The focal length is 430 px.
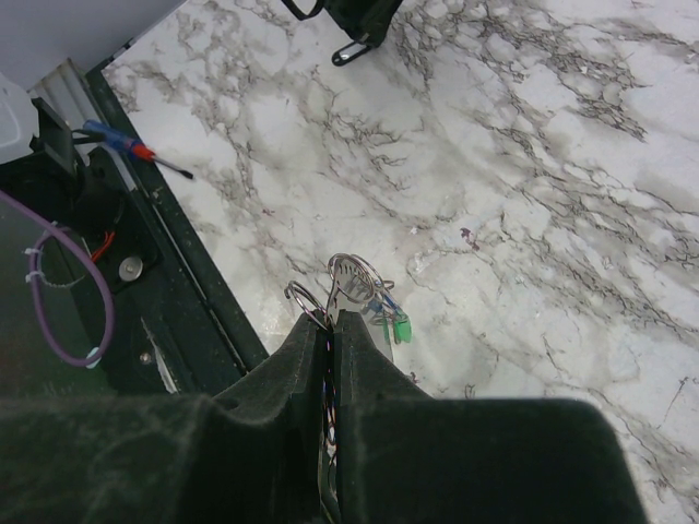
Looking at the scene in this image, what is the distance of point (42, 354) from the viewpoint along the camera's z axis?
1.510 ft

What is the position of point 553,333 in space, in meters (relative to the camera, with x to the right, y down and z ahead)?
(0.158, 0.054, 0.336)

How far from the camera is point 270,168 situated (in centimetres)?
46.0

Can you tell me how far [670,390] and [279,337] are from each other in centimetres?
31.1

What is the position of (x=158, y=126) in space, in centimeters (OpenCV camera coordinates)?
(-24.1, -17.3, 52.7)

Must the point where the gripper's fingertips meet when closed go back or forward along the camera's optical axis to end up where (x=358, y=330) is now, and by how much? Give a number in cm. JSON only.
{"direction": "back", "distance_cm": 3.0}

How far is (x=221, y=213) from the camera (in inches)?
18.07

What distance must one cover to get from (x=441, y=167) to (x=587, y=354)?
0.669 ft

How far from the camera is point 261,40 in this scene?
525mm

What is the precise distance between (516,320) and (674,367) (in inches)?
4.43

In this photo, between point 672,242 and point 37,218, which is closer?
point 672,242

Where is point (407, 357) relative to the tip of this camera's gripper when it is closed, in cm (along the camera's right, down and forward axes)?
(5.2, 5.8, 21.1)

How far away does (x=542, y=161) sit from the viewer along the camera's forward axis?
0.383 m

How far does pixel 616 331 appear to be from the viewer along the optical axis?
325 millimetres

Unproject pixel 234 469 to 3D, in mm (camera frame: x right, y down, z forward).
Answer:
(-14, 24, 49)

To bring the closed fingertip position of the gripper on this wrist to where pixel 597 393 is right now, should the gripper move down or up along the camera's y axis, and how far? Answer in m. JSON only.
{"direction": "down", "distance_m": 0.076}

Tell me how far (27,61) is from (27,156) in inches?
14.04

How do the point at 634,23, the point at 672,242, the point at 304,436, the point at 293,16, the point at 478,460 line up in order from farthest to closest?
the point at 293,16
the point at 634,23
the point at 672,242
the point at 304,436
the point at 478,460

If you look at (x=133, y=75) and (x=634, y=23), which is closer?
(x=634, y=23)

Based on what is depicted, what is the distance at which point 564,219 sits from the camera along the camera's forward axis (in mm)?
361

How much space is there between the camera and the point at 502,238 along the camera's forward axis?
0.370 m

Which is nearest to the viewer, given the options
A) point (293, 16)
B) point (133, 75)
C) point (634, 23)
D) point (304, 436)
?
point (304, 436)

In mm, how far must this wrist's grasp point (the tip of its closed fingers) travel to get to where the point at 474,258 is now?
250

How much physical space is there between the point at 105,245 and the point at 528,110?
0.462m

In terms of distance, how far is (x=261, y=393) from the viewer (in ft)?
0.255

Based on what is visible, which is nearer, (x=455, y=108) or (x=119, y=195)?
(x=455, y=108)

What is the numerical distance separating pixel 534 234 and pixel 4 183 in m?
0.456
